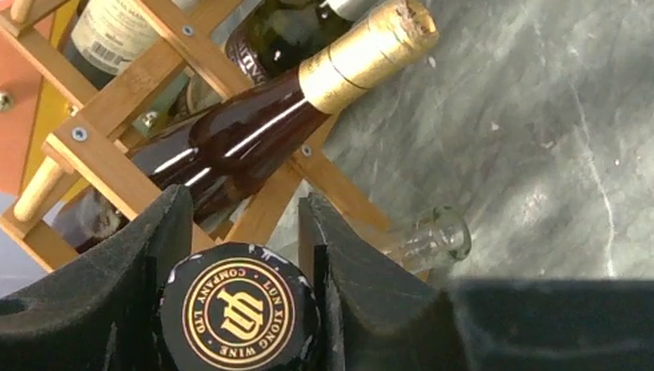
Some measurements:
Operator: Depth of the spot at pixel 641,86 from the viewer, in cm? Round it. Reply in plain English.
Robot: In camera coordinates, the spot at pixel 641,86 has a depth of 30 cm.
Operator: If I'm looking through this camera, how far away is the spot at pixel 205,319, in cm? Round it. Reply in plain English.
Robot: From where the picture was taken, the spot at pixel 205,319 is about 10 cm away.
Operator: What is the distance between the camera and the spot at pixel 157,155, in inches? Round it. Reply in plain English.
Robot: The camera sees the spot at pixel 157,155 at a depth of 13 in.
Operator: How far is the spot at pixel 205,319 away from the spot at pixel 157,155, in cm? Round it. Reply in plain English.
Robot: The 3D distance between the spot at pixel 205,319 and the spot at pixel 157,155 comes to 25 cm.
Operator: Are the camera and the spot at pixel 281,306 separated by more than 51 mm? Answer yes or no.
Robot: yes
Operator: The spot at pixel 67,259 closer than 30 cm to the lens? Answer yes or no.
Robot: no
